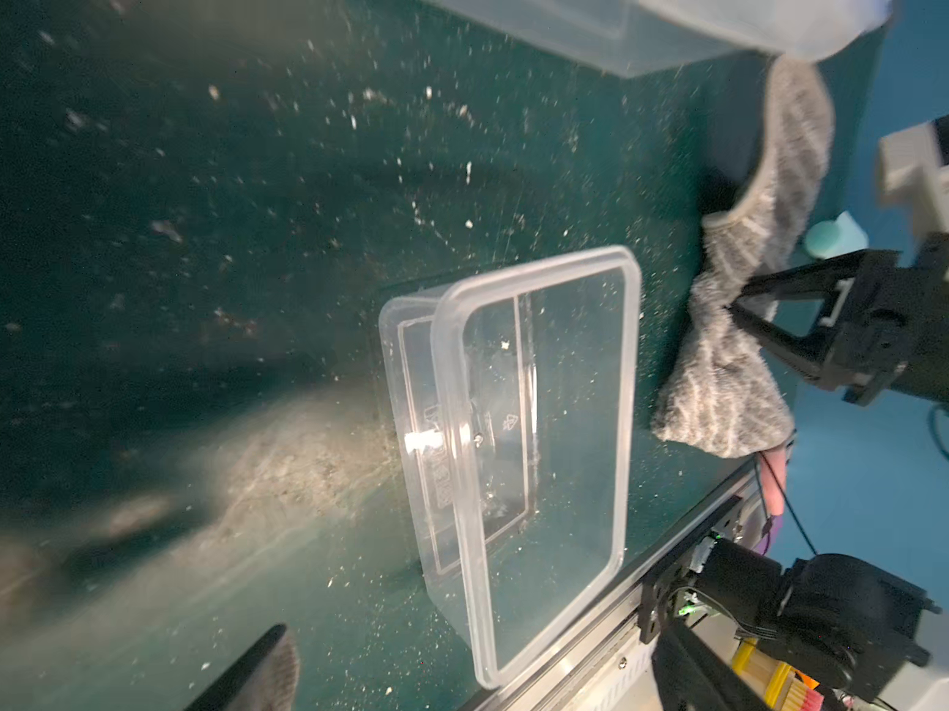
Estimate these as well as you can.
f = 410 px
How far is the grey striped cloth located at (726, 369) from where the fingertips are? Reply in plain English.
26.7 cm away.

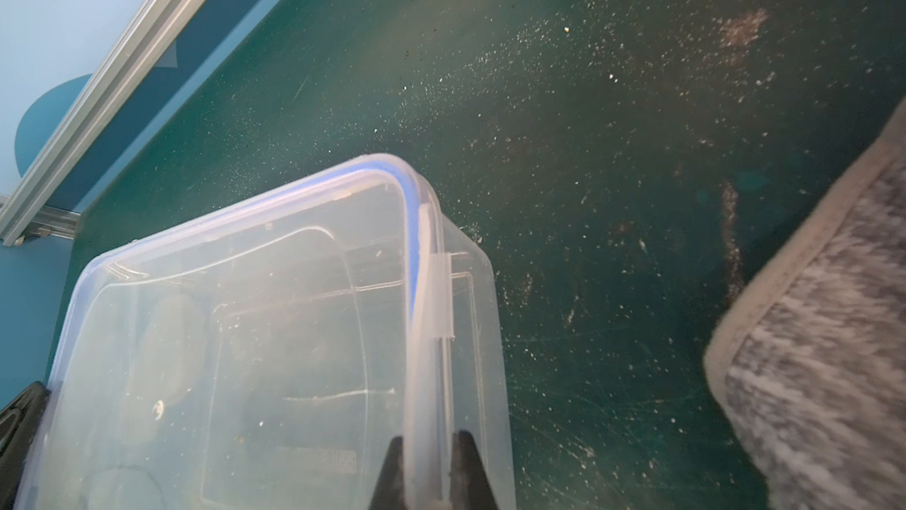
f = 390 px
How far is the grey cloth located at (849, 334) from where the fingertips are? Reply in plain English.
11.1 cm away.

